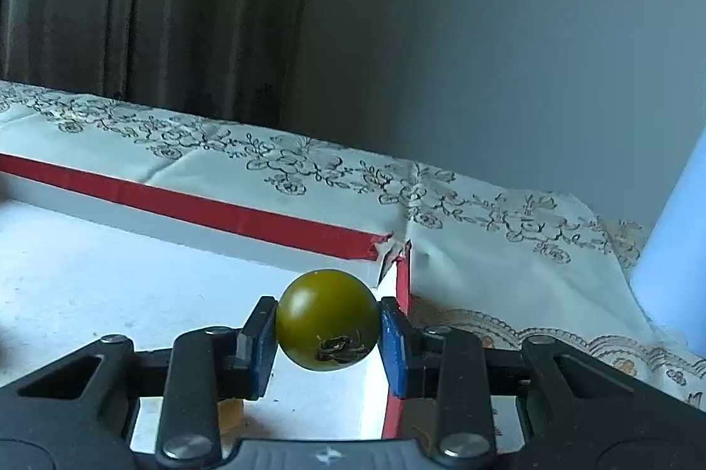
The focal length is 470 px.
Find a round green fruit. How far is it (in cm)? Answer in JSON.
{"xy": [325, 315], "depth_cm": 12.0}
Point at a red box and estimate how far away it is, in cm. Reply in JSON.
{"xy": [180, 208], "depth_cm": 28.9}
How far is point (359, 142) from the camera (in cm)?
119.1
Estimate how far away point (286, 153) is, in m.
0.46
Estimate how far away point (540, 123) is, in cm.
94.4
